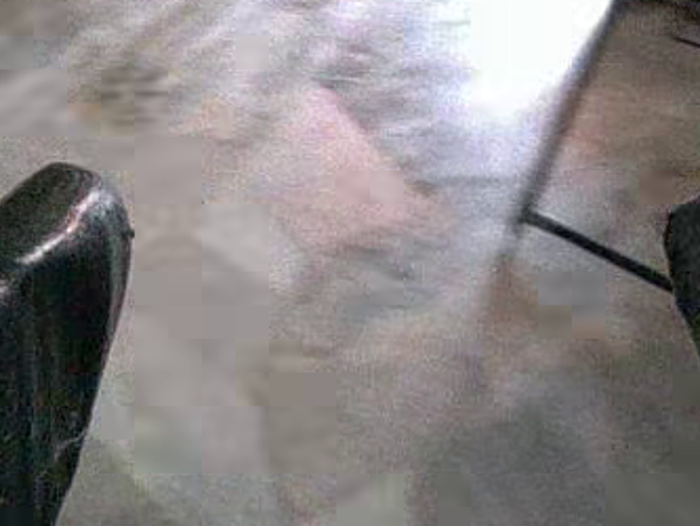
**What distance is the surface at x=453, y=221 from the camera at in cm?**
Somewhere near 110.4 cm.

**Where along the depth axis is the surface at x=354, y=200, counting from the camera in cm?**
Around 111.3 cm.

**So how far away from us is the surface at x=419, y=291 in this picture in cm?**
About 101.4 cm from the camera.

